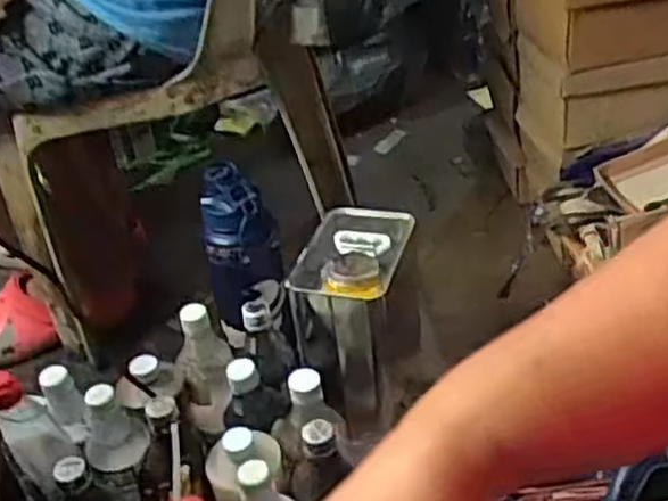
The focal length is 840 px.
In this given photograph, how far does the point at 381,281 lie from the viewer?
33.89 inches

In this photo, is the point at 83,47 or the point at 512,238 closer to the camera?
the point at 83,47

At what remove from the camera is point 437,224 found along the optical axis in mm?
1405

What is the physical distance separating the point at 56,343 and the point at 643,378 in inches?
39.38

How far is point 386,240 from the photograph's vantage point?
92.4 cm

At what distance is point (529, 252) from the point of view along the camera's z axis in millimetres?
1077

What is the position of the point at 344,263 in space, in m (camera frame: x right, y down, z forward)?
(0.011, 0.014, 0.890)

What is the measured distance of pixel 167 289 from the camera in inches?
51.99

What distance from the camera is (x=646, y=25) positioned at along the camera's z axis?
1.004m

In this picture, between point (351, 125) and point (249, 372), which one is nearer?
point (249, 372)

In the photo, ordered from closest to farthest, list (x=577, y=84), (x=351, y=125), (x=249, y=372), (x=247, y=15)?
(x=249, y=372), (x=247, y=15), (x=577, y=84), (x=351, y=125)

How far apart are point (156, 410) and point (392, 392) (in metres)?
0.323

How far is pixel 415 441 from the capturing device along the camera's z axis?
32.0 centimetres

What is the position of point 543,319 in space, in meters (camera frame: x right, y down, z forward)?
(0.083, 0.027, 0.330)

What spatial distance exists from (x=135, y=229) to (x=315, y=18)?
0.514 m

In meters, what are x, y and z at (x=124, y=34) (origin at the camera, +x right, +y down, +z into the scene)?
(-0.216, -0.223, 0.868)

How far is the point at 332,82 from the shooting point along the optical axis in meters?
1.592

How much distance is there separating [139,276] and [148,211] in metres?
0.103

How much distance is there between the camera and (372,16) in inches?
66.52

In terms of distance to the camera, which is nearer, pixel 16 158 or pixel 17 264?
pixel 16 158

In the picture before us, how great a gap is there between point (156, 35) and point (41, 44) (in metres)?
0.117

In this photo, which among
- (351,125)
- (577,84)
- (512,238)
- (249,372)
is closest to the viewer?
(249,372)

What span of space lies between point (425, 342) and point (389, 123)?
57.5 centimetres
